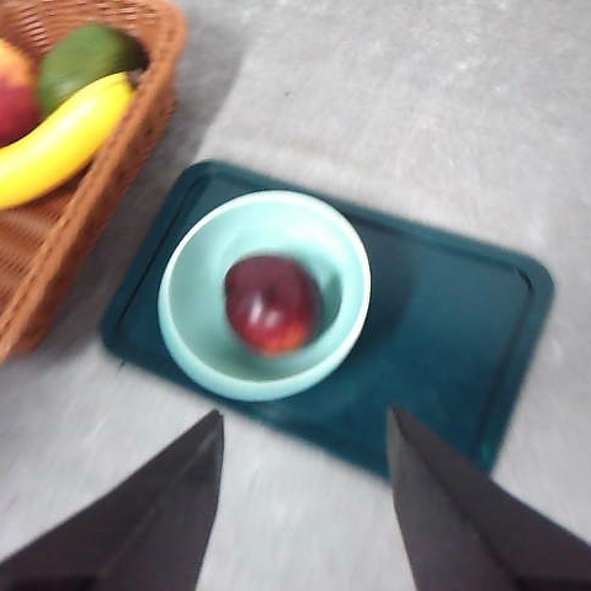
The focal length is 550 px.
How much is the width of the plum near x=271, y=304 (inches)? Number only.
2
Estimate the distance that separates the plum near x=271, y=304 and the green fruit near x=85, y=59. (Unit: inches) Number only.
9
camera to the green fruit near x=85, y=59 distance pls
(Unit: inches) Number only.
15
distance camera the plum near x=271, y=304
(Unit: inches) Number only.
12
